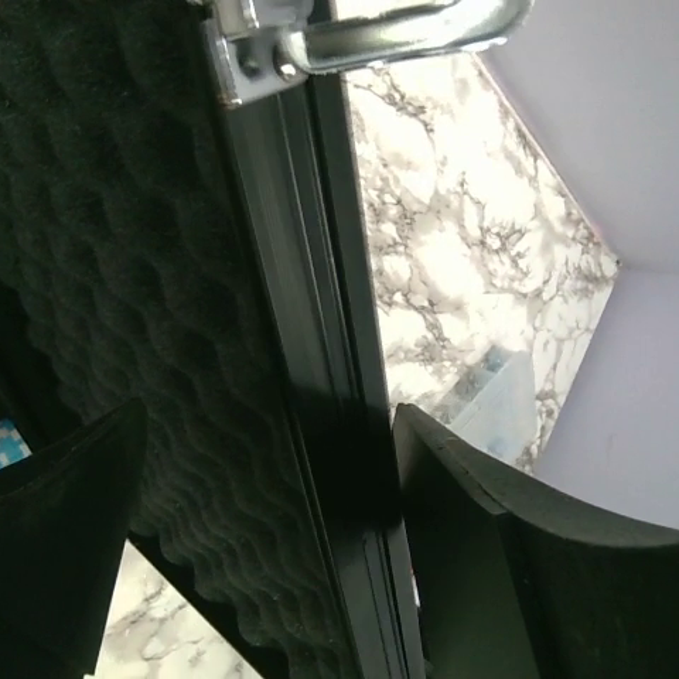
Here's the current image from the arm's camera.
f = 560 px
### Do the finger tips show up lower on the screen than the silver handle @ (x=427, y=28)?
Yep.

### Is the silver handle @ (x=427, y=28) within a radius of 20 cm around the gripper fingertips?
Yep.

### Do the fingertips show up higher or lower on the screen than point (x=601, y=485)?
Higher.

